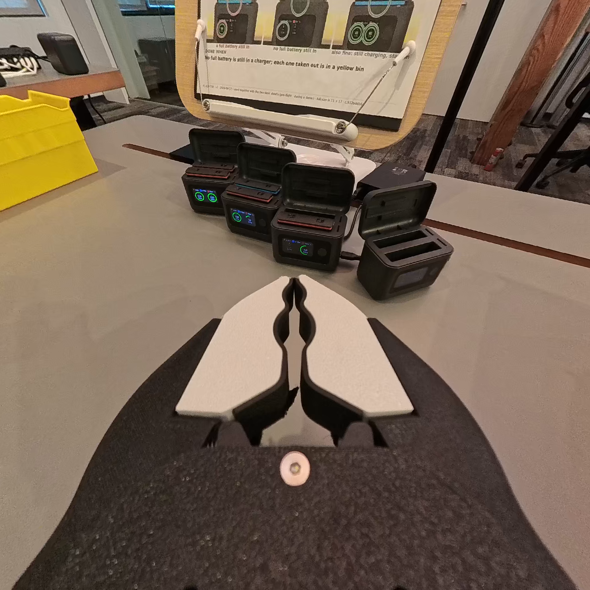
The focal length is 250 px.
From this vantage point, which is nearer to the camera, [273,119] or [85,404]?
[85,404]

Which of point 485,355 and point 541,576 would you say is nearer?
point 541,576

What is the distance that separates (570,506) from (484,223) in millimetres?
314

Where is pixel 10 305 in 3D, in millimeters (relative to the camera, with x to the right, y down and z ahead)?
(-282, 10, 245)

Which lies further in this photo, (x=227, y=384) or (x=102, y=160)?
(x=102, y=160)

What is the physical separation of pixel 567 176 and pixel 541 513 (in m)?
2.930

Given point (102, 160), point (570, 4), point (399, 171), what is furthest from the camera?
point (570, 4)

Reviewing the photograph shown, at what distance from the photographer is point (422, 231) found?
0.814 ft

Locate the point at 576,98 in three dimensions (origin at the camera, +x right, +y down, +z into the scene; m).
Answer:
(2.049, -1.435, 1.804)

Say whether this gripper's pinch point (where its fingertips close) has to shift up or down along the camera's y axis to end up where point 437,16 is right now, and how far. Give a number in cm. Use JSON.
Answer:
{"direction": "up", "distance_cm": 25.2}

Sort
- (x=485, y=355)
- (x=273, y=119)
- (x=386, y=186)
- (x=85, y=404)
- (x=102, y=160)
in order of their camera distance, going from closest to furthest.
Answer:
(x=85, y=404) < (x=485, y=355) < (x=273, y=119) < (x=386, y=186) < (x=102, y=160)

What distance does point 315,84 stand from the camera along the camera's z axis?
0.285 metres

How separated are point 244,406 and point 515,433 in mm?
212

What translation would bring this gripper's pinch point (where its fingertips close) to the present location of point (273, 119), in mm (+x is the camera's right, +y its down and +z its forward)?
(-26, -204, 156)

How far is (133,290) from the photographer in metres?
0.259

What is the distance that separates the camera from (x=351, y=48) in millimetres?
263

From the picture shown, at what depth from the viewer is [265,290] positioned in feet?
0.366

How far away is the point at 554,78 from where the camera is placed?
8.639ft

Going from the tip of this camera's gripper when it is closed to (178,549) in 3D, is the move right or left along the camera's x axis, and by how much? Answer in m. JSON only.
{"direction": "left", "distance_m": 0.019}

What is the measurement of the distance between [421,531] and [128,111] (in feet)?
14.090

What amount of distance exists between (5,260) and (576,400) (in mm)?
572

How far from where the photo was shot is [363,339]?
8.6 centimetres

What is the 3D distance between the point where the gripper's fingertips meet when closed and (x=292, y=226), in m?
0.124

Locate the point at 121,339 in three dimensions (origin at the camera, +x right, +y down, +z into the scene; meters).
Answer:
(-0.155, 0.040, 0.221)

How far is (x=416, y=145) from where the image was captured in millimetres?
2392

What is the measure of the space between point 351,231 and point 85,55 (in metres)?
4.599

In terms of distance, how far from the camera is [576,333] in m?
0.228
